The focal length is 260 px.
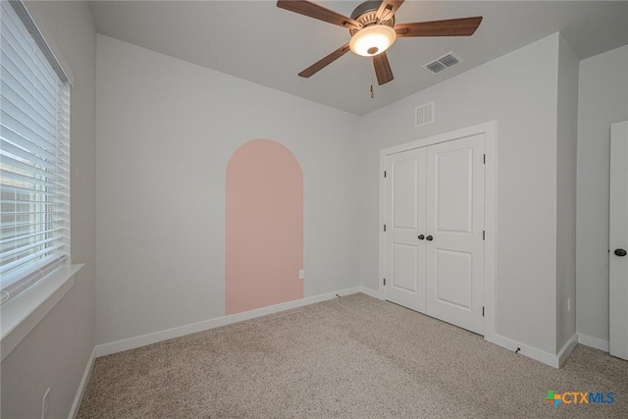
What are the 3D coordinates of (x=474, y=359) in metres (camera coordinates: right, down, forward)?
(1.35, 1.27, 2.18)

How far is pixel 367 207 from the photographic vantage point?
3885 millimetres

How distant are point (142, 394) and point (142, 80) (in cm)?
257

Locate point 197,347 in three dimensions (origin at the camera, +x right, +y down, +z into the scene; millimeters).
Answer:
(-1057, 1258, 2350)

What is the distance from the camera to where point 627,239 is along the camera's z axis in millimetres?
2199

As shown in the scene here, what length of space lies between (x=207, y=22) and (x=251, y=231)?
6.56 feet

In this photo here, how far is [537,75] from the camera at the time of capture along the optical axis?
2.24m

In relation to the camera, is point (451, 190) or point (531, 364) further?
point (451, 190)

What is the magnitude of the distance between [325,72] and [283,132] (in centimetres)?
88

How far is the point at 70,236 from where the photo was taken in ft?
5.12

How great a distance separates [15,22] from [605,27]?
147 inches

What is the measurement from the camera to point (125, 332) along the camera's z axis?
7.55 feet

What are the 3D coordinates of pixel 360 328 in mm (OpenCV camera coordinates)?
(497, 1266, 2756)

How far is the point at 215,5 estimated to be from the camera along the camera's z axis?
190 centimetres

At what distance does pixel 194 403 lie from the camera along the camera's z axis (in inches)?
66.3

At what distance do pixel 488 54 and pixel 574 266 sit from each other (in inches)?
85.6

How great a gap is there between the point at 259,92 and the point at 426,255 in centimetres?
280

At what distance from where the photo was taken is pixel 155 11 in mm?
1953

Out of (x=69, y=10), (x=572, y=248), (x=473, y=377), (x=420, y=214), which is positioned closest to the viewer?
(x=69, y=10)

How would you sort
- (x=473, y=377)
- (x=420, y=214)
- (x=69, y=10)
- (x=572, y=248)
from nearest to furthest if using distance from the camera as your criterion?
(x=69, y=10)
(x=473, y=377)
(x=572, y=248)
(x=420, y=214)

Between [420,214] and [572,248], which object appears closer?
[572,248]

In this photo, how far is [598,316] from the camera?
7.80ft

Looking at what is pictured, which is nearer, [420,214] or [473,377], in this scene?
[473,377]
